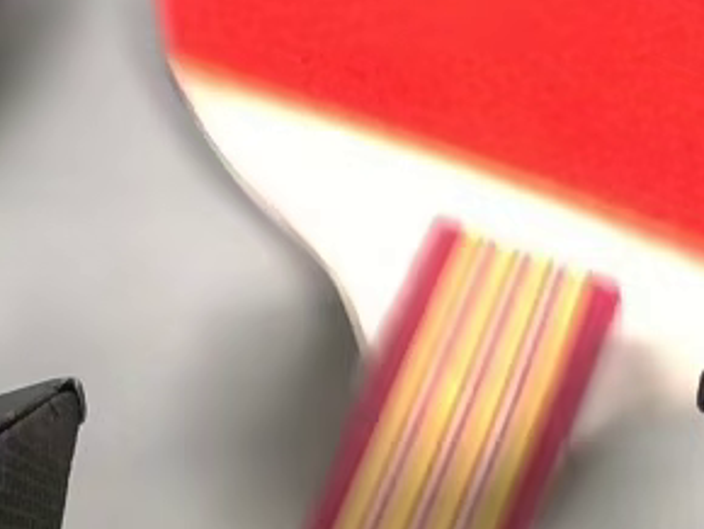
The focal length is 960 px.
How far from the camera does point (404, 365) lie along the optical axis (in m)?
0.13

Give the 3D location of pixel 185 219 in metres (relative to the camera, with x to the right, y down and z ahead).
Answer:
(-0.028, -0.007, 0.158)

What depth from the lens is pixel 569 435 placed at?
13.2 cm

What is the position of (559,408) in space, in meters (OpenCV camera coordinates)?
(0.028, 0.020, 0.133)

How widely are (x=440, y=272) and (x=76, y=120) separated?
0.07 m

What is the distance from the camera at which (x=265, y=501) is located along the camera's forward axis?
0.14m

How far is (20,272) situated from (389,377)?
0.06m

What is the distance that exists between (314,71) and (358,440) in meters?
0.06

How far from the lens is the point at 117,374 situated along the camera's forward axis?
0.15m

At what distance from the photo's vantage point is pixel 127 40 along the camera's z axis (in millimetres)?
170

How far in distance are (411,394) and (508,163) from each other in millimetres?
39

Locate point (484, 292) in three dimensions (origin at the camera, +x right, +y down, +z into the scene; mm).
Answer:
(19, 4, 140)

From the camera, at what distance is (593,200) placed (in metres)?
0.14

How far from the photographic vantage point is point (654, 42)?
15.3 cm

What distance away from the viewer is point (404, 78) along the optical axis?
0.497 ft

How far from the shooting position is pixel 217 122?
0.15m

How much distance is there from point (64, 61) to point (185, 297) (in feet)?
0.16

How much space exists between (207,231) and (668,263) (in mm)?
71
